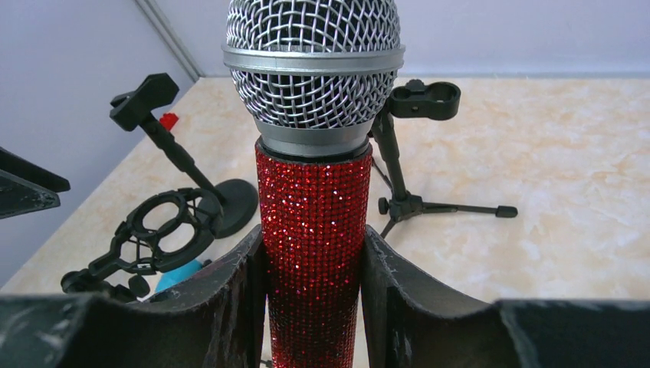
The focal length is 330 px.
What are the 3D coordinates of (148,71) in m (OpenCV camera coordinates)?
(-0.444, -0.287, 0.824)

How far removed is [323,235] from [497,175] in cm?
38.6

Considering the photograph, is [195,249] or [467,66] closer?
[195,249]

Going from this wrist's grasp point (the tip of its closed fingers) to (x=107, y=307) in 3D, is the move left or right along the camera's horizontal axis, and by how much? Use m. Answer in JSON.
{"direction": "left", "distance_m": 0.019}

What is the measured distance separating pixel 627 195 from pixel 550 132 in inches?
4.63

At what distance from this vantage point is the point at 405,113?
0.280 m

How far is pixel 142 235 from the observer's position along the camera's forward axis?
281 millimetres

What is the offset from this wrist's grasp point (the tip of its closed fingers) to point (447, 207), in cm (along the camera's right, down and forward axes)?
(15.1, 0.5, 25.0)

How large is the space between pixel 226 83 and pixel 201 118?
5.14 inches

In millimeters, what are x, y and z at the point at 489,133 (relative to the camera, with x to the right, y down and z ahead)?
(232, -74, 465)

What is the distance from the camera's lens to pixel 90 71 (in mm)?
716

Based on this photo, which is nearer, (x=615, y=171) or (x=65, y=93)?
(x=615, y=171)

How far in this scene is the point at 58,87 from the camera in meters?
0.673

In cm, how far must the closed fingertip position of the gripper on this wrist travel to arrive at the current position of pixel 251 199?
39.0

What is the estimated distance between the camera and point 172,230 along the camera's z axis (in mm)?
301

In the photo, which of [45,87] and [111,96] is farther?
[111,96]

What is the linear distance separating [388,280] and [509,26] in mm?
559

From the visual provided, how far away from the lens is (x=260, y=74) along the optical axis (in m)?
0.084

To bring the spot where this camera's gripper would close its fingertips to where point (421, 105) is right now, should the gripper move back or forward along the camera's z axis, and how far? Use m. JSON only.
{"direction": "forward", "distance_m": 0.123}

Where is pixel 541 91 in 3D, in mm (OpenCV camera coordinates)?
(318, -139, 482)

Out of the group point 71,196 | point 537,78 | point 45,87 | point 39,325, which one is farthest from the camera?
point 71,196

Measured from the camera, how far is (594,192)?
0.368 meters

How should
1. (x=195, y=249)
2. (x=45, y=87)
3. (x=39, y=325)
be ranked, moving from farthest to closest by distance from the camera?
(x=45, y=87), (x=195, y=249), (x=39, y=325)

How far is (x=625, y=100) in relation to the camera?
427mm

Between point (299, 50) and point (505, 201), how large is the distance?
392 millimetres

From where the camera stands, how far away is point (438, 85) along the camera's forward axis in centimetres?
27.6

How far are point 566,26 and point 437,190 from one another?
30.4 cm
